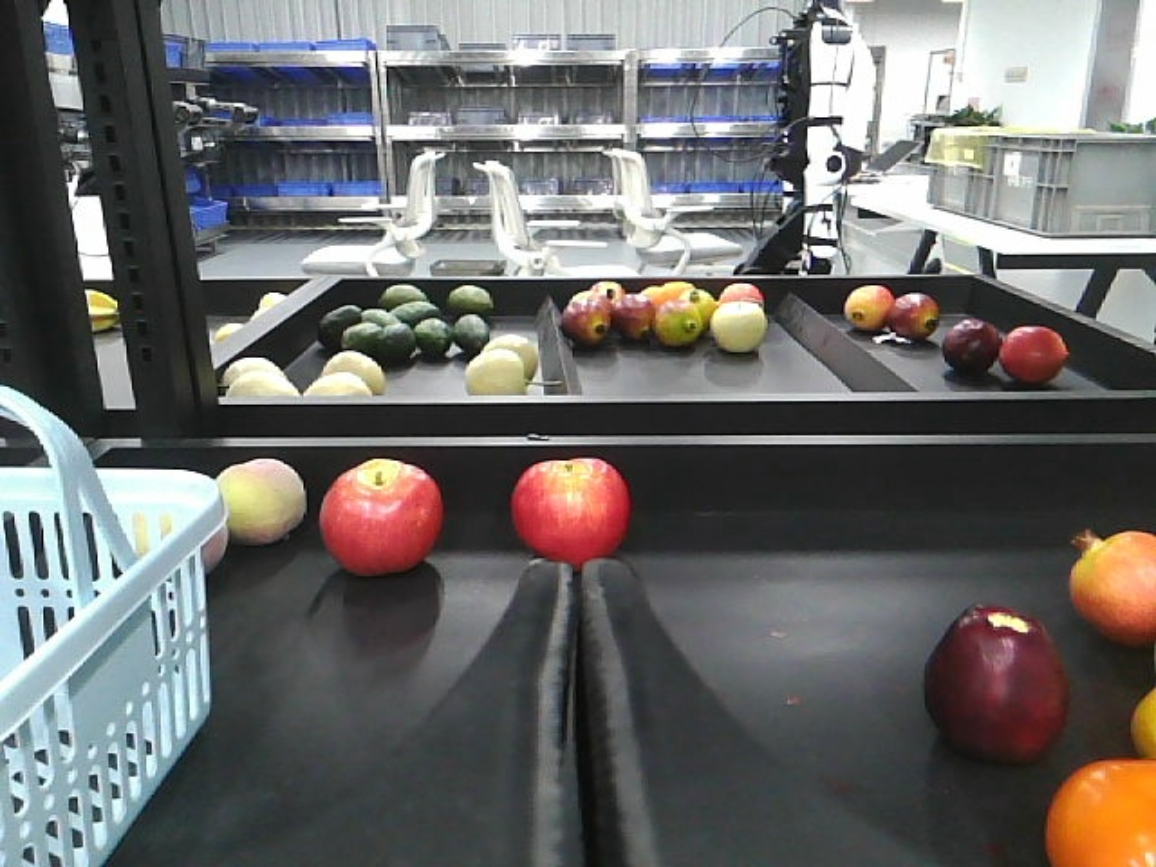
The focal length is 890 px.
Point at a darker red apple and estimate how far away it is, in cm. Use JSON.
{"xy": [380, 519], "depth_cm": 69.9}
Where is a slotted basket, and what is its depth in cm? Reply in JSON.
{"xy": [74, 546], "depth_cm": 41.0}
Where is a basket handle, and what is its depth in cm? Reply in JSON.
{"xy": [78, 483], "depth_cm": 39.5}
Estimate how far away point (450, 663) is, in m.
0.623
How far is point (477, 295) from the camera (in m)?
1.544
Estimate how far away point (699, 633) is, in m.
0.656
